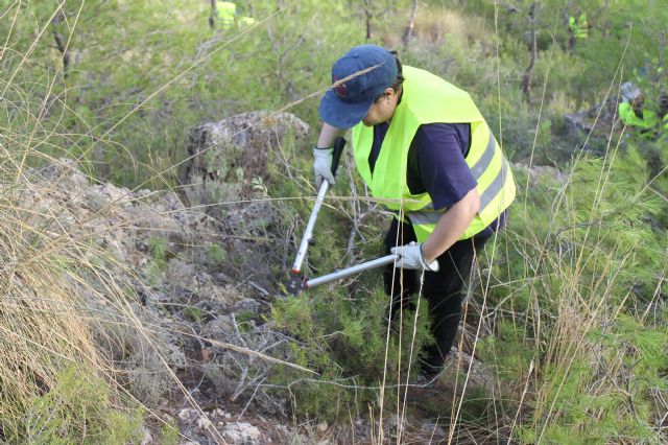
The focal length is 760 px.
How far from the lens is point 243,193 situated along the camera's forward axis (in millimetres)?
4758

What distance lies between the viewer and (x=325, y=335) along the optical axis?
9.93 feet

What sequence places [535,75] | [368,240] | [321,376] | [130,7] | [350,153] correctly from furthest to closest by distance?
[535,75]
[130,7]
[350,153]
[368,240]
[321,376]

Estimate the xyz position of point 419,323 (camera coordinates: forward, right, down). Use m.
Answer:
(3.22, 0.36, 0.42)

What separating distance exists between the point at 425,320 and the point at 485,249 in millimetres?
767

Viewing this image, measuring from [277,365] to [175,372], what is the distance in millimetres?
442

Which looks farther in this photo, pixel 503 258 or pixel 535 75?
pixel 535 75

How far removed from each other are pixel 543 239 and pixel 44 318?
7.36 feet

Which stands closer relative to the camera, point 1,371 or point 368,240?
point 1,371

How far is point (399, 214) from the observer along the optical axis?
315 centimetres

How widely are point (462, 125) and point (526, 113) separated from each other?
4540 mm

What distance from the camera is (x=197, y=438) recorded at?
9.34 feet

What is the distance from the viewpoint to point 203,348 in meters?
3.33

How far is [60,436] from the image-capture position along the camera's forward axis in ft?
7.98

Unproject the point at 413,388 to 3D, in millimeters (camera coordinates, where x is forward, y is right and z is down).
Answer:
(3414, 357, 739)

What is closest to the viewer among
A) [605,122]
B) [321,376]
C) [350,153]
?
[321,376]

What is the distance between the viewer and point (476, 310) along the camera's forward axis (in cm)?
383

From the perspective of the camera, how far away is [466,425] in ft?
10.4

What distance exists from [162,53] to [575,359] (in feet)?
13.4

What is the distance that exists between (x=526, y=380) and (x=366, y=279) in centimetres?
99

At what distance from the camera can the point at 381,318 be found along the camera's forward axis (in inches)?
125

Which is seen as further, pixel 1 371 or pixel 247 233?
pixel 247 233

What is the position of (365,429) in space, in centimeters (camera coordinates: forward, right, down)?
(317, 13, 86)
